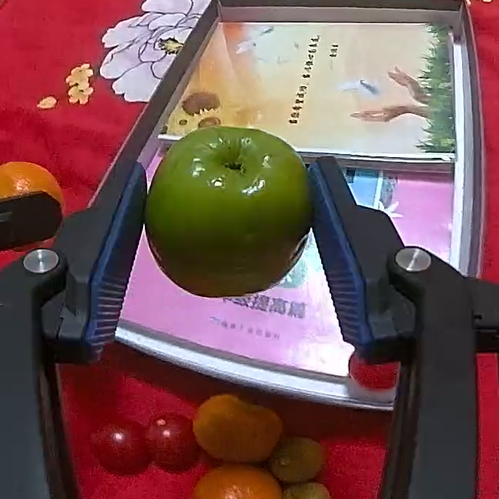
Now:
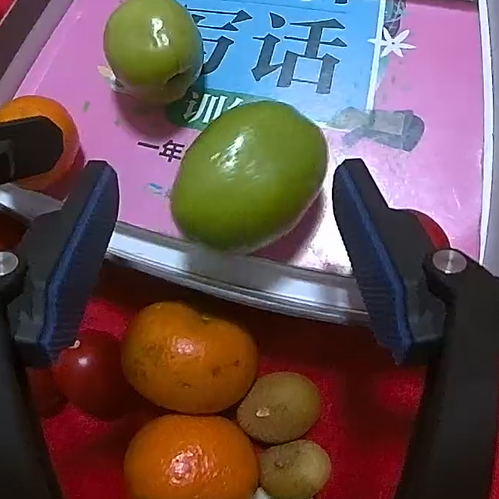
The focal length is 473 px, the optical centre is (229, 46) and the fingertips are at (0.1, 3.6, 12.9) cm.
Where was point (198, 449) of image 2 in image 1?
[242, 484]
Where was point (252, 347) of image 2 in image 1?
[278, 420]
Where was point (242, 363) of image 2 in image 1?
[271, 429]
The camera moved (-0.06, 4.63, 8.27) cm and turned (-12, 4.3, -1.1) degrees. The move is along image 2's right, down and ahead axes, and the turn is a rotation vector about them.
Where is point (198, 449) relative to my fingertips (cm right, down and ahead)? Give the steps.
Match in image 1: (242, 484)
Lens distortion: too large to triangulate
Depth ≈ 9.9 cm
Right of the camera ≈ -0.9 cm
Down from the camera ≈ 11.6 cm
From the fingertips = (right, down, depth) - fingertips = (-0.9, 11.6, 9.9) - (0.1, 3.6, 12.9) = (-1.0, 8.0, -3.0) cm
If I closed now, would that point be between the fingertips? no
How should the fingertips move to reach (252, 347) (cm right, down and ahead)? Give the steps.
Match in image 1: (278, 420)
Lens distortion: too large to triangulate
Depth ≈ 12.2 cm
Right of the camera ≈ 0.7 cm
Down from the camera ≈ 9.1 cm
From the fingertips = (right, down, depth) - fingertips = (0.7, 9.1, 12.2) - (0.1, 3.6, 12.9) = (0.6, 5.5, -0.7) cm
If I closed now, would that point be between the fingertips? no
